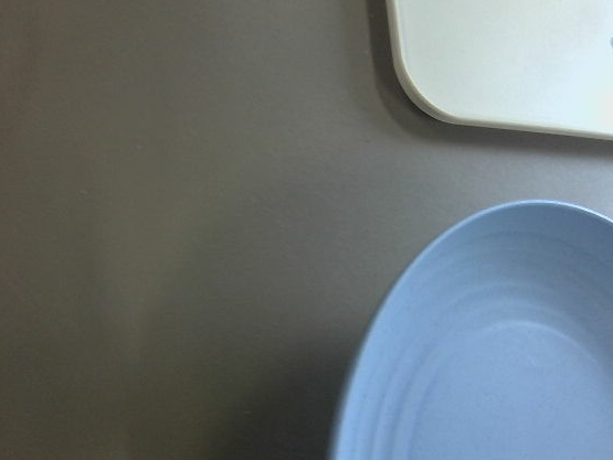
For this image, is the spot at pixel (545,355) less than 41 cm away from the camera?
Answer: yes
